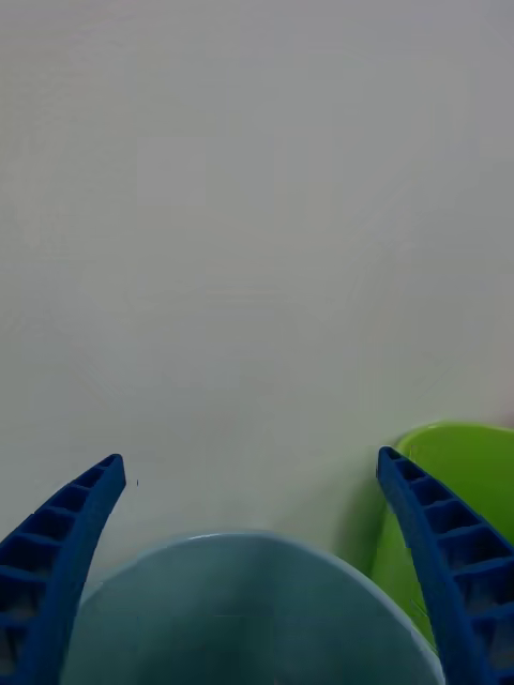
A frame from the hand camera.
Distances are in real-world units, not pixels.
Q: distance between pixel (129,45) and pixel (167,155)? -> 42 millimeters
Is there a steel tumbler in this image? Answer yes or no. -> no
